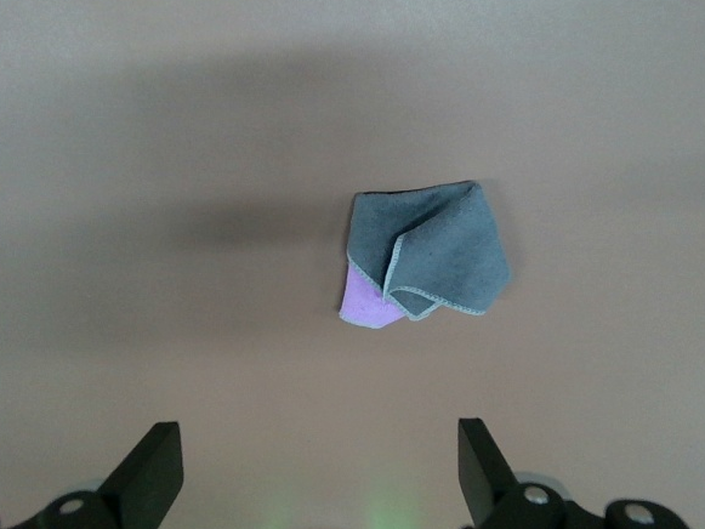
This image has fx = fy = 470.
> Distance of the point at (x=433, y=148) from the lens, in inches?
The depth is 15.1 inches.
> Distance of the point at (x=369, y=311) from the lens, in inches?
Maybe 17.2 inches.
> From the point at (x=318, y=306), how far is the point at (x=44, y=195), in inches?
That's roughly 10.4 inches.
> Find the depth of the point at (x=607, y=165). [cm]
Somewhere near 38.3 centimetres.
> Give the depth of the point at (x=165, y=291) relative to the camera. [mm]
Close to 452 millimetres.
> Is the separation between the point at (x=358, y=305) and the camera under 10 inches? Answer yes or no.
no
